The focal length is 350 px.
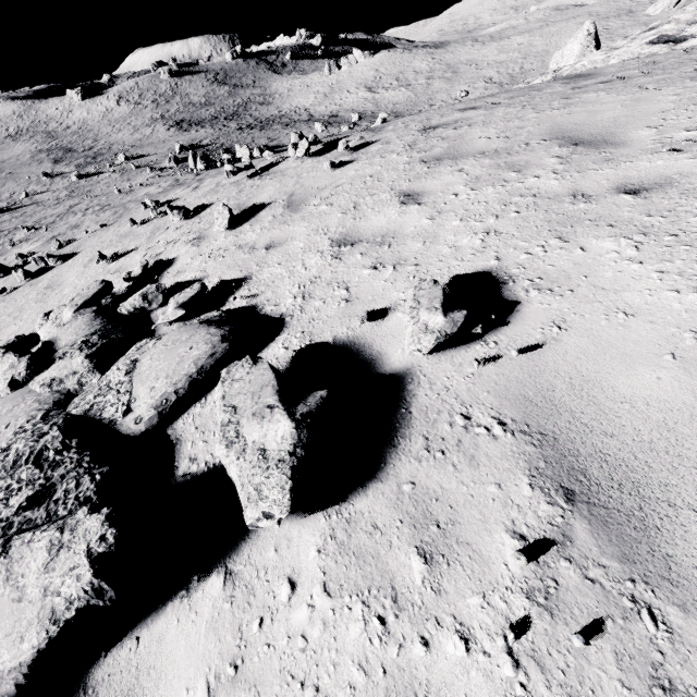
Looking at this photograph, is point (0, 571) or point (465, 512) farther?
point (0, 571)

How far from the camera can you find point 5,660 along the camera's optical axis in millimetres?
1720

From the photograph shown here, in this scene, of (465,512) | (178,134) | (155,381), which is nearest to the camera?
(465,512)

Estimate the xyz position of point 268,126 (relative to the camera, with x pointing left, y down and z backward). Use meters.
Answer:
(11.56, -32.02, -50.34)

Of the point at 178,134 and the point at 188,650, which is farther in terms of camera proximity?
the point at 178,134

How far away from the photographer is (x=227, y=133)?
50.5 m

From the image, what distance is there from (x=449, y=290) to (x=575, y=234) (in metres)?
1.13

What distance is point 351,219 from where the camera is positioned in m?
4.71

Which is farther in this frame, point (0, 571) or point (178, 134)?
point (178, 134)

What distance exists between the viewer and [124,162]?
41.7 m

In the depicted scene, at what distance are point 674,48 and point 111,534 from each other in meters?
11.1

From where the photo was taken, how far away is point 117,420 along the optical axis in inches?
123

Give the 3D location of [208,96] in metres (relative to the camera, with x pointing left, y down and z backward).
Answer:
(30.97, -55.80, -77.12)

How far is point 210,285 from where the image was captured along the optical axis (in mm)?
4941

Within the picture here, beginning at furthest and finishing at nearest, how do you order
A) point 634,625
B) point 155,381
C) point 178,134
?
point 178,134, point 155,381, point 634,625

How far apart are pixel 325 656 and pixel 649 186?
4123 mm

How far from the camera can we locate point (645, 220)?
2730 mm

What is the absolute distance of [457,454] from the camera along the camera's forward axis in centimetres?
195

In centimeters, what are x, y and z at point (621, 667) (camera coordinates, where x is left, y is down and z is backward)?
(-95, 111, -122)

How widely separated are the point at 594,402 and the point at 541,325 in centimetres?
66

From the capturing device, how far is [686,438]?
1.62 meters

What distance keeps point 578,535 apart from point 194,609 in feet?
6.53

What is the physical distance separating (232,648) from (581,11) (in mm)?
87026
